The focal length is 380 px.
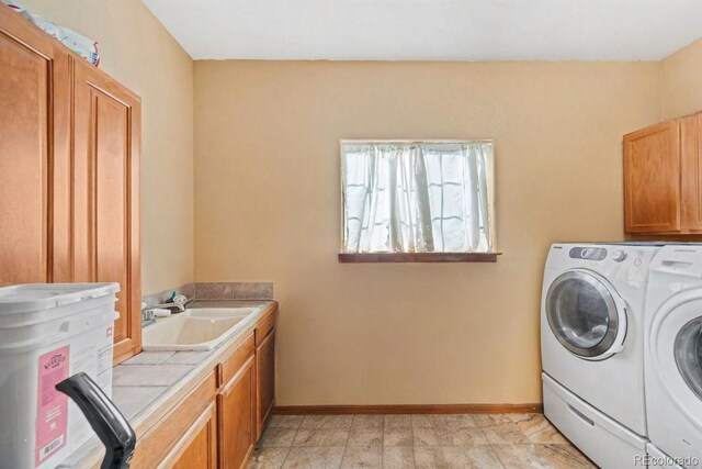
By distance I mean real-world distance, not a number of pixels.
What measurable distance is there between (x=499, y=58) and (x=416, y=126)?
81 centimetres

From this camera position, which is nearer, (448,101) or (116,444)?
(116,444)

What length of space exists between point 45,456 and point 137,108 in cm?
133

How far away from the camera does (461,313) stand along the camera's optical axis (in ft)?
9.58

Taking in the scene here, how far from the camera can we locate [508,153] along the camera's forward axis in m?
2.93

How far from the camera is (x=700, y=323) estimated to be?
5.47 ft

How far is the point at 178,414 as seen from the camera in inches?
50.7

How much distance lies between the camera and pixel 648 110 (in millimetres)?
2945

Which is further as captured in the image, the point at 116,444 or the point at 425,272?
the point at 425,272

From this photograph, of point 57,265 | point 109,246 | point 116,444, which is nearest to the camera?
point 116,444

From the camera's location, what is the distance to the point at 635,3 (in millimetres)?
2232

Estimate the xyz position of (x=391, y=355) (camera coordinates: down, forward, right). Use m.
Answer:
(0.92, 2.92, 0.31)

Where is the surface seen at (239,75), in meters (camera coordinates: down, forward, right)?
(-1.22, 2.93, -0.86)

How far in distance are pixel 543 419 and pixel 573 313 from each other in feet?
2.96

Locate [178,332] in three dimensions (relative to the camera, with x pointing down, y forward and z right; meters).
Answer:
(0.59, 2.31, -1.05)

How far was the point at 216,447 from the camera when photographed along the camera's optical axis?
1688 mm

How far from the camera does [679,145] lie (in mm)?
2465

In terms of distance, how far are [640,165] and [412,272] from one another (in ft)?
5.95

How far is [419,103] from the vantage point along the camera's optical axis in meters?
2.93

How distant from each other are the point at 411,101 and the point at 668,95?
1.94 m

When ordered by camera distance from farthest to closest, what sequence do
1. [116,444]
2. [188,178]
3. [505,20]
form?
[188,178] → [505,20] → [116,444]

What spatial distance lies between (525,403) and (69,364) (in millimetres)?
3026

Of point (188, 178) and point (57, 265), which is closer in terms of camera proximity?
point (57, 265)
